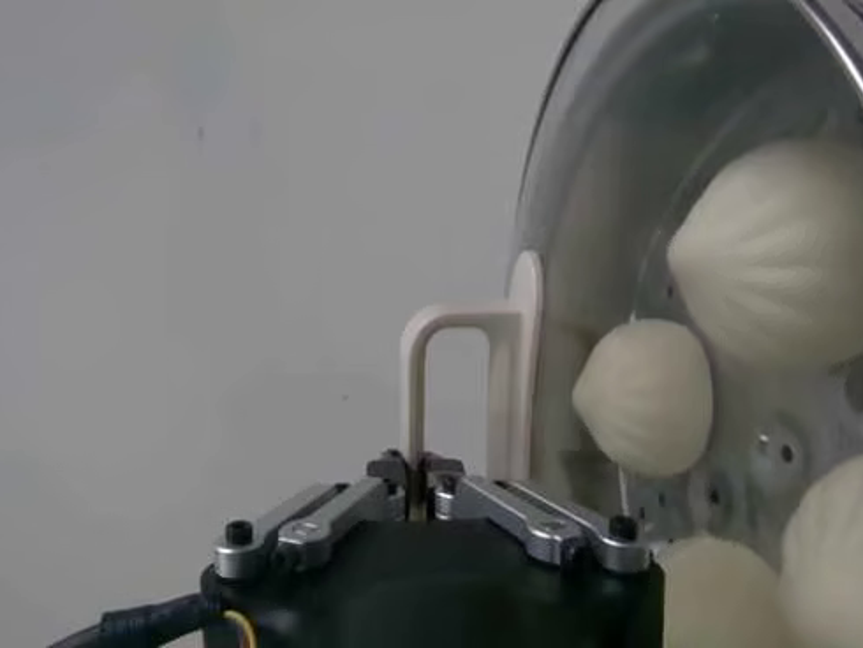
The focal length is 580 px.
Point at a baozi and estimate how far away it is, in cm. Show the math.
Location: (645, 390)
Edges: (642, 321), (642, 474)
Size in pixels = 474 - 321 = 153 px
Actual size ≈ 7.3 cm
Distance = focal length · actual size / size in pixels = 580 · 7.3 / 153 = 27.7 cm
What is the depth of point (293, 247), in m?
0.51
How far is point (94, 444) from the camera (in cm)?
54.3
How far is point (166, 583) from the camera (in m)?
0.56
